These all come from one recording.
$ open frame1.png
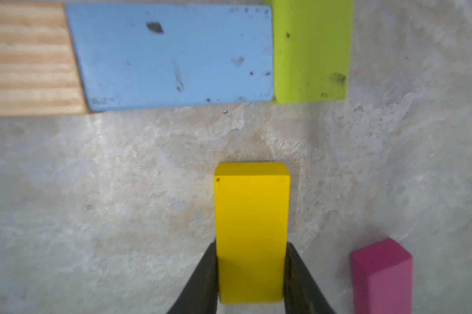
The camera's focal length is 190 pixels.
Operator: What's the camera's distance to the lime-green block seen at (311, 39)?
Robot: 6.9 cm
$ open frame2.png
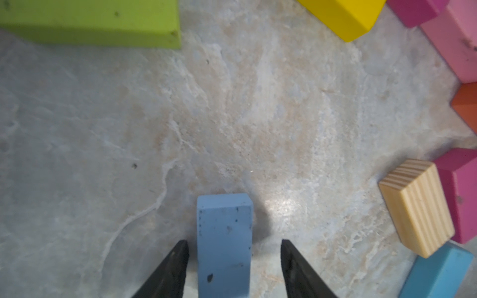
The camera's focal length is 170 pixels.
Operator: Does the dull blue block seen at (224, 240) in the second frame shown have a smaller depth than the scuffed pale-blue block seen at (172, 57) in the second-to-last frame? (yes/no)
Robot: no
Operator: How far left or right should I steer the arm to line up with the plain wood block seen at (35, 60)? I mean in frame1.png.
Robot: left by 6.7 cm
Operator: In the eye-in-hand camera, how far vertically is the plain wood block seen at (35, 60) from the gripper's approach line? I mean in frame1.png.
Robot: up by 8.4 cm
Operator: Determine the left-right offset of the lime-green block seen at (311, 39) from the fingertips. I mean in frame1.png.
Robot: right by 2.0 cm
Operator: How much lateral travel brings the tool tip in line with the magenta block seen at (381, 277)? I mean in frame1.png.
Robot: right by 6.9 cm
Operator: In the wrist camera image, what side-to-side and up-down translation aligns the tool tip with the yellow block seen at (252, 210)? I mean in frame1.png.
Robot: left by 0.2 cm and up by 3.1 cm
